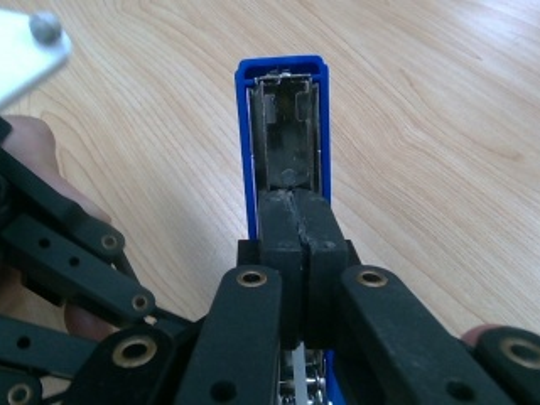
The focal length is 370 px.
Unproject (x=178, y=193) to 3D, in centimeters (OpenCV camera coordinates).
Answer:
(-5.2, -0.5, 20.7)

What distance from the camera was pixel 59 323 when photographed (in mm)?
167

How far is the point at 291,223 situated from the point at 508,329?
57 millimetres

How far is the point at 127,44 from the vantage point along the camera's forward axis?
28.2 cm

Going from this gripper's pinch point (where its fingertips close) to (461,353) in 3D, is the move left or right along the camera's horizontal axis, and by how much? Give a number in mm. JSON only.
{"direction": "right", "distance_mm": 28}

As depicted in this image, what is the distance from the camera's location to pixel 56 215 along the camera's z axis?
92mm

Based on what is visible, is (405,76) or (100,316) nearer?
(100,316)

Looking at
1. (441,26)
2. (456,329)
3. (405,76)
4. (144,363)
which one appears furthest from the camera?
(441,26)

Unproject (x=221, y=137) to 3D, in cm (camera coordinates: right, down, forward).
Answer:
(-3.0, -4.1, 23.0)

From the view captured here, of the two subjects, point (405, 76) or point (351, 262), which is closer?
point (351, 262)

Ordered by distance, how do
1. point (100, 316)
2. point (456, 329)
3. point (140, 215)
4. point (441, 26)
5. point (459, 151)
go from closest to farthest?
1. point (100, 316)
2. point (456, 329)
3. point (140, 215)
4. point (459, 151)
5. point (441, 26)

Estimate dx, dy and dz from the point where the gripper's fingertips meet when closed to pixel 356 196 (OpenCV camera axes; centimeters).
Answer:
(4.3, -1.2, 9.4)

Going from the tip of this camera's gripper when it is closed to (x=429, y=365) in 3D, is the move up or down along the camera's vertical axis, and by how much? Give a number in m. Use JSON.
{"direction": "down", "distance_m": 0.019}

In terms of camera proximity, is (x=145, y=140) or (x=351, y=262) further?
(x=145, y=140)

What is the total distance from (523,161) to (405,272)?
109 millimetres

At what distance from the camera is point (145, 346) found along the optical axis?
2.72 inches

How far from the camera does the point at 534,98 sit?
0.817 ft

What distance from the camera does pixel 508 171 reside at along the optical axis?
0.709 ft

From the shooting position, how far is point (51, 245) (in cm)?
9.0

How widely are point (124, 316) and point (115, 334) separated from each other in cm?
2.6

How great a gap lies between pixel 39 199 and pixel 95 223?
0.015 meters

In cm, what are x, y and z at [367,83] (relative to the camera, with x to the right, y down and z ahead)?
(6.8, -8.3, 25.8)

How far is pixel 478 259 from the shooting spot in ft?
0.611

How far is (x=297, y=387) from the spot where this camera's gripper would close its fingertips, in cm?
5.2

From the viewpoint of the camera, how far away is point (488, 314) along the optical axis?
17.1 cm

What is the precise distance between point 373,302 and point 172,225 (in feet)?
0.457

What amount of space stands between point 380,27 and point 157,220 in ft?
0.759
